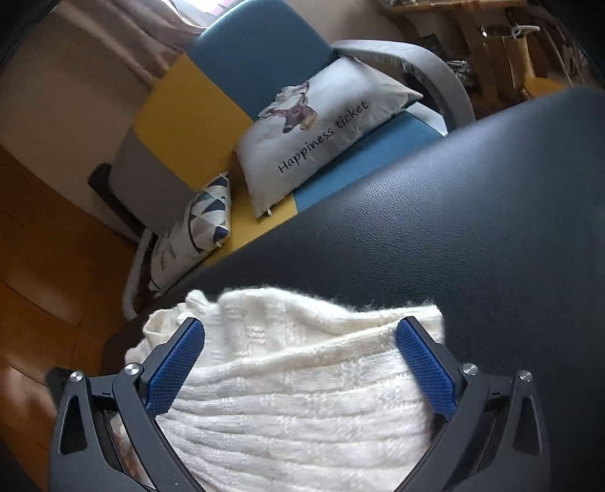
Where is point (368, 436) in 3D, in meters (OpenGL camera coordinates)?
(0.034, -0.090, -0.085)

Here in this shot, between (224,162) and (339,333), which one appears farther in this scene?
(224,162)

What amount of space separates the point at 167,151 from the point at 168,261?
0.428 metres

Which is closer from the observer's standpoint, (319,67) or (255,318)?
(255,318)

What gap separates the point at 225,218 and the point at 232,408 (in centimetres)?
62.1

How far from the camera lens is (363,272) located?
14.8 centimetres

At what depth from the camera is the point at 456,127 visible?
0.296 m

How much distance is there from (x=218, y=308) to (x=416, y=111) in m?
0.588

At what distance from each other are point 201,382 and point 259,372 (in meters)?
0.072

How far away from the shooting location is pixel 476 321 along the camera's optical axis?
0.293 ft

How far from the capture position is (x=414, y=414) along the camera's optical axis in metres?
0.079

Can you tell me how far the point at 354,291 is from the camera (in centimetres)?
14.6

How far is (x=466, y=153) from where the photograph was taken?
0.428ft

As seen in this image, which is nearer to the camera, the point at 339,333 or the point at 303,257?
the point at 339,333

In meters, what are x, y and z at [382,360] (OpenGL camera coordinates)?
(0.041, -0.053, -0.102)

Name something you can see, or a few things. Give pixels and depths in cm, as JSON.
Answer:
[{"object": "sweater", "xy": [302, 378], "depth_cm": 11.8}]

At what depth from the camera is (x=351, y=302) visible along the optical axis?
0.144 m

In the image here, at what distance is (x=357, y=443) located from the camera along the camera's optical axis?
0.085m
